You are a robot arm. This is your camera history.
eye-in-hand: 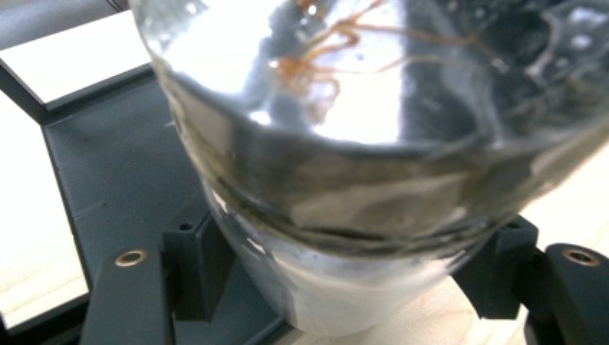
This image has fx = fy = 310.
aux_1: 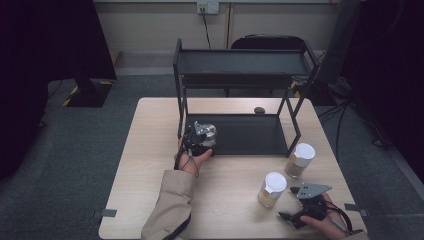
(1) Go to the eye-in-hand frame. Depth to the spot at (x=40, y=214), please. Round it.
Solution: The camera depth at the spot at (x=40, y=214) is 17 cm.
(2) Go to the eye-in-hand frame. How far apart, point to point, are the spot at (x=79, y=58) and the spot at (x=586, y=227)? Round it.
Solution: The distance of the spot at (x=79, y=58) from the spot at (x=586, y=227) is about 38 cm.
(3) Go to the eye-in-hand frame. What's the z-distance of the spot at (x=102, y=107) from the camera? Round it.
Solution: The distance between the lens and the spot at (x=102, y=107) is 21 cm.
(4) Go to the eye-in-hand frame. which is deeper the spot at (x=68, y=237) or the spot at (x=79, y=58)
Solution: From the camera's viewpoint, the farther of the spot at (x=68, y=237) and the spot at (x=79, y=58) is the spot at (x=79, y=58).
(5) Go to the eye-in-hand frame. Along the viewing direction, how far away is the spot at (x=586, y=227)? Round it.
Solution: From the lens, the spot at (x=586, y=227) is about 16 cm away.
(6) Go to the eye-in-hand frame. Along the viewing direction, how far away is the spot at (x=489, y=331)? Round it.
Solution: The range from the camera to the spot at (x=489, y=331) is 12 cm.
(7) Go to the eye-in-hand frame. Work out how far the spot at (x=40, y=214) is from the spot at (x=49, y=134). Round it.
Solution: Measured point to point, the spot at (x=40, y=214) and the spot at (x=49, y=134) are 6 cm apart.
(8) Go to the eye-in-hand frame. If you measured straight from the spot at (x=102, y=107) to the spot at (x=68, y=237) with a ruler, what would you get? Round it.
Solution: From the spot at (x=102, y=107) to the spot at (x=68, y=237) it is 10 cm.
